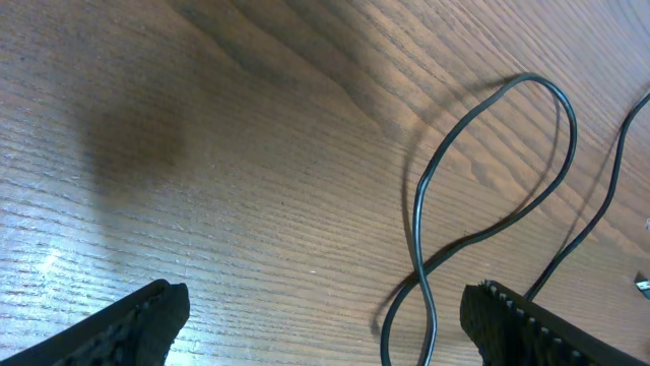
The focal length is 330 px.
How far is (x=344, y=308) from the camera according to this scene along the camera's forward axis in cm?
19.0

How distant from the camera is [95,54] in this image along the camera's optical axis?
0.122 m

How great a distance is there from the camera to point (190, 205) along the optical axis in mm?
144

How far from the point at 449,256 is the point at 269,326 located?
128 millimetres

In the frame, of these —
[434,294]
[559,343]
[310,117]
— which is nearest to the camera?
[559,343]

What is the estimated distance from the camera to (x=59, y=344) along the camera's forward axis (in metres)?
0.060

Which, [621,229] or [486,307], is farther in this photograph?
[621,229]

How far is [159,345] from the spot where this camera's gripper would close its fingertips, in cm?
4.5

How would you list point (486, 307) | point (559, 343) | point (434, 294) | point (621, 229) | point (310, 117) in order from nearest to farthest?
1. point (559, 343)
2. point (486, 307)
3. point (310, 117)
4. point (434, 294)
5. point (621, 229)

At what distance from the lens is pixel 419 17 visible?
0.626 feet

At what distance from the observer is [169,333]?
0.300ft

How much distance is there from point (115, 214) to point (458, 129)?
19.6 cm

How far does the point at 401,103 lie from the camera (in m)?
0.192

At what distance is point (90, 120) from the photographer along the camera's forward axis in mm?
124

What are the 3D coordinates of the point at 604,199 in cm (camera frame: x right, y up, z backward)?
(27.4, -1.6, -32.3)

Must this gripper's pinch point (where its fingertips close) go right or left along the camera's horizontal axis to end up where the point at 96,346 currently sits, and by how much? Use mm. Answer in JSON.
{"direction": "left", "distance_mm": 44}

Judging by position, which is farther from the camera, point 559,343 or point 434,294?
point 434,294

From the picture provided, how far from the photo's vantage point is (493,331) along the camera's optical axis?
8.5cm

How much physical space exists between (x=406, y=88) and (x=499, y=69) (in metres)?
0.085

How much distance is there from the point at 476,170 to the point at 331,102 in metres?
0.122

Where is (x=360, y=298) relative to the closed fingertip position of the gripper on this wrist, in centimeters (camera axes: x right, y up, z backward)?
(2.0, -3.4, -9.9)

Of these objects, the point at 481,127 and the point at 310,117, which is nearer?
the point at 310,117

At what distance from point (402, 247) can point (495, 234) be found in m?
0.091

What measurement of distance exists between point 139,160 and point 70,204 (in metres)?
0.029

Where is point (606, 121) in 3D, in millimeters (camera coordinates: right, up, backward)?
(262, 58, -306)

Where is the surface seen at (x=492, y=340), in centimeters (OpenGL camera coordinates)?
(4.3, -4.1, -8.6)

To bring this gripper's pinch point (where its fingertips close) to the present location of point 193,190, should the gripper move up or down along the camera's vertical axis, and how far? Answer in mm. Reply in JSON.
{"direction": "up", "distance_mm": 31}
